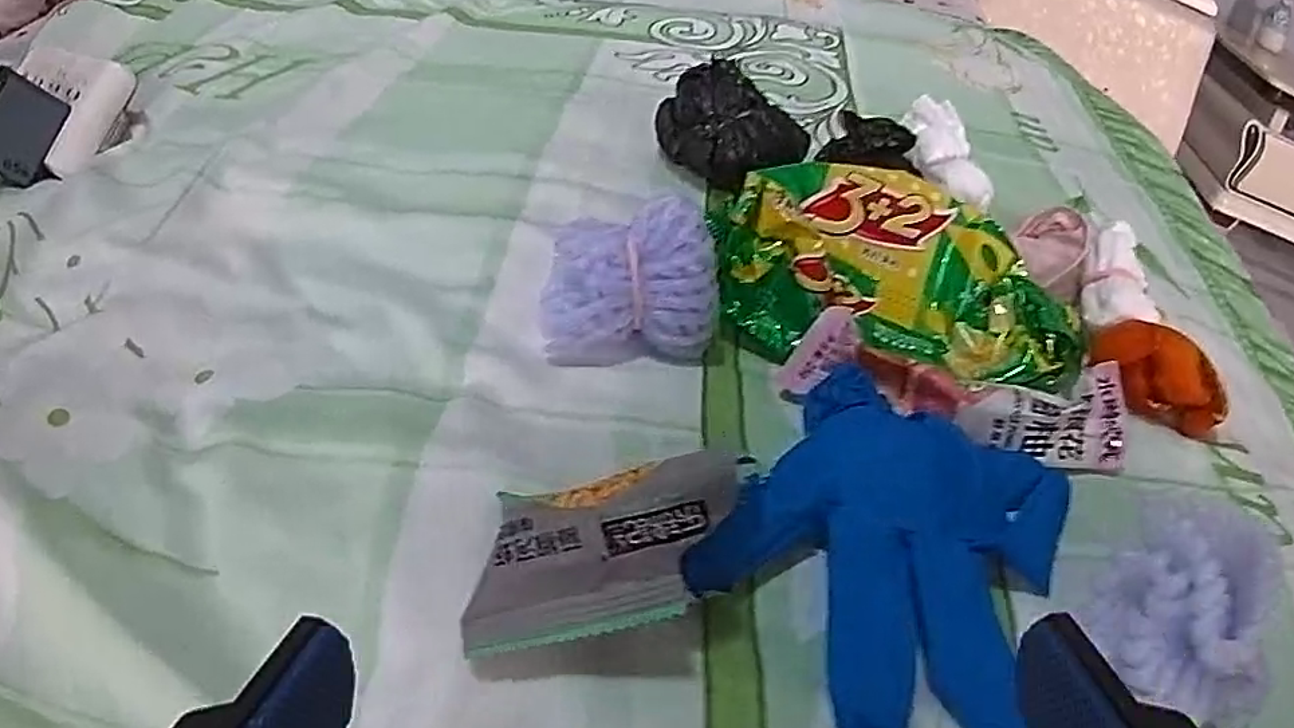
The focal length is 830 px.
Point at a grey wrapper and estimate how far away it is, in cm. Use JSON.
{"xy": [597, 555], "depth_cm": 19.1}
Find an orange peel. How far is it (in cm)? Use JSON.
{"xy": [1167, 374], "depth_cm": 32.0}
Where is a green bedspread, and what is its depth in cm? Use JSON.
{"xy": [282, 374], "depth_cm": 28.8}
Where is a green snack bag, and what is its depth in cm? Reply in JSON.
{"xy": [885, 274], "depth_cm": 36.0}
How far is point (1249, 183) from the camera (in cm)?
175.8
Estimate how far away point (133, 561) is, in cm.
20.5
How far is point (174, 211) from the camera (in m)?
0.351
